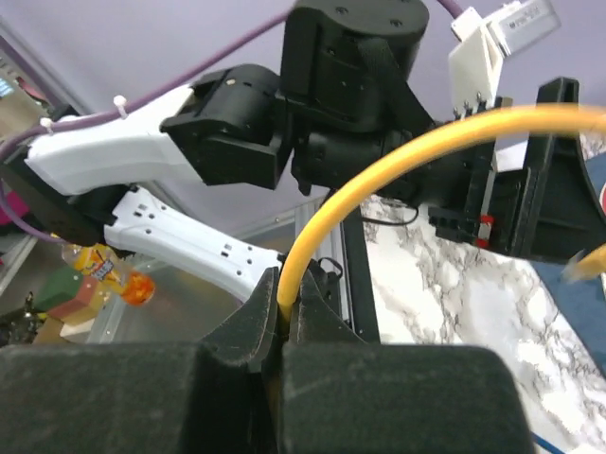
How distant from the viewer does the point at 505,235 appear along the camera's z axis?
0.211m

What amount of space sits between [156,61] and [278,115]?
1.361 ft

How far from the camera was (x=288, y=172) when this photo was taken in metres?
0.690

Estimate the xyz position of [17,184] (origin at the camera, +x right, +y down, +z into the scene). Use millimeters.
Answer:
(-265, -41, 338)

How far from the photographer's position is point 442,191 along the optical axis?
9.48 inches

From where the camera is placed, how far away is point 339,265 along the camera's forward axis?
0.597 meters

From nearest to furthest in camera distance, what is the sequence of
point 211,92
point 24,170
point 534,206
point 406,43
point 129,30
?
point 406,43 → point 534,206 → point 211,92 → point 24,170 → point 129,30

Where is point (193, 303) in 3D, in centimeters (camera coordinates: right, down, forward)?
(-21.1, 14.0, 69.9)

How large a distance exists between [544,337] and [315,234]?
419 mm

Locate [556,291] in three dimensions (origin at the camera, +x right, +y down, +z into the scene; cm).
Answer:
(28.7, 7.2, 42.1)

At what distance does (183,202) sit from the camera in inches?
28.62

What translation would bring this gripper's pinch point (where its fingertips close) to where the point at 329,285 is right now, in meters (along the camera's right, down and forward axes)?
(0.042, 0.067, 0.427)

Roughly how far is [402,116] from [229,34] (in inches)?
15.92

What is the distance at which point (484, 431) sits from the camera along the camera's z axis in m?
0.029

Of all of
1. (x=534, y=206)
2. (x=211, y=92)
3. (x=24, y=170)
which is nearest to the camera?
(x=534, y=206)

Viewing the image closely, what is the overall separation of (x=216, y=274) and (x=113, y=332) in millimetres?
469

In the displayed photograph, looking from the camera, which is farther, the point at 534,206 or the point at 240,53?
the point at 240,53

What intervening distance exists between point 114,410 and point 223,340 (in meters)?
0.050

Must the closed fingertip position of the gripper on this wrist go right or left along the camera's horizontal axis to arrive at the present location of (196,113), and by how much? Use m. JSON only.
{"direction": "left", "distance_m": 0.064}

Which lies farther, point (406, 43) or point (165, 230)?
point (165, 230)

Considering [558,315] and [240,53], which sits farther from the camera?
[240,53]

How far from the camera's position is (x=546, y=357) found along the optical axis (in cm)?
39.2

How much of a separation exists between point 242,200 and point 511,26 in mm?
572

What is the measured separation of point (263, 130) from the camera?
23.7 cm

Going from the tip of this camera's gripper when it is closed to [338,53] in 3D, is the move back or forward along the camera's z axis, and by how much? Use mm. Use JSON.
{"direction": "forward", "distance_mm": 37}

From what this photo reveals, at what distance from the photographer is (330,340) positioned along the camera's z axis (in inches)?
3.11

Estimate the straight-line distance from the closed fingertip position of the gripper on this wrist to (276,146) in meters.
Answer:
0.111
